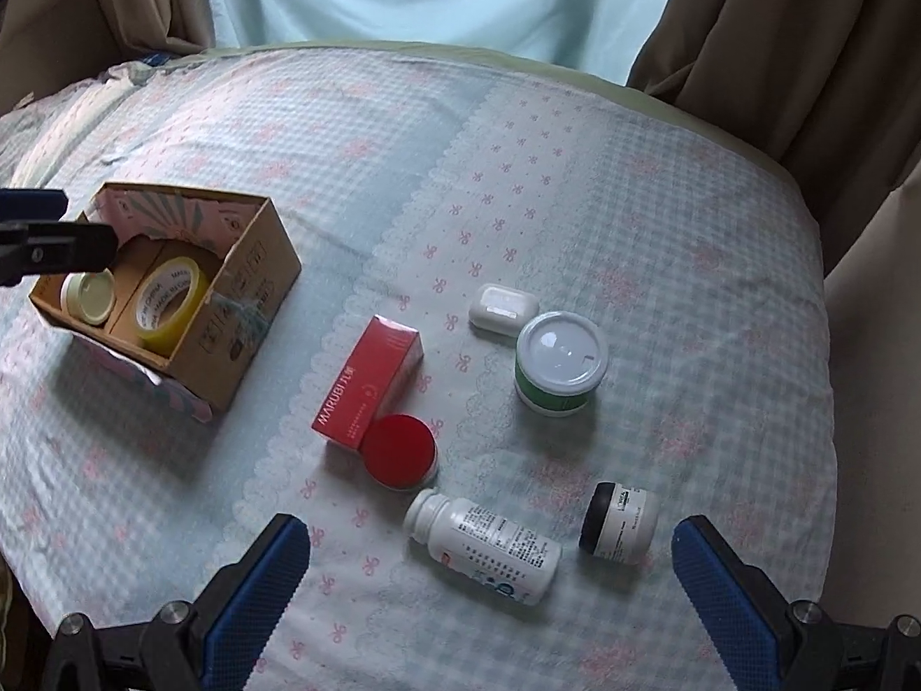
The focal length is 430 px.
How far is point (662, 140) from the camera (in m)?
0.477
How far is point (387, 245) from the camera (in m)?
0.396
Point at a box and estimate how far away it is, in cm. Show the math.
Position in the image: (376, 372)
Endpoints: (336, 442), (404, 325)
Size in the image = √((404 − 336)² + (442 − 325)²) = 135 px
Physical size ≈ 10.3 cm
Depth = focal length × physical size ÷ size in the image = 430 × 10.3 ÷ 135 = 32.8 cm
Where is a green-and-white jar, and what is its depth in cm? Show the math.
Position in the image: (563, 350)
Endpoints: (515, 360), (606, 368)
Size in the image = √((606 − 515)² + (368 − 360)²) = 91 px
Physical size ≈ 6.7 cm
Depth = focal length × physical size ÷ size in the image = 430 × 6.7 ÷ 91 = 31.7 cm
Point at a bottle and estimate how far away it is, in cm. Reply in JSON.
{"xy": [508, 559], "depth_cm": 26.2}
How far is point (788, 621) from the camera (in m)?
0.061
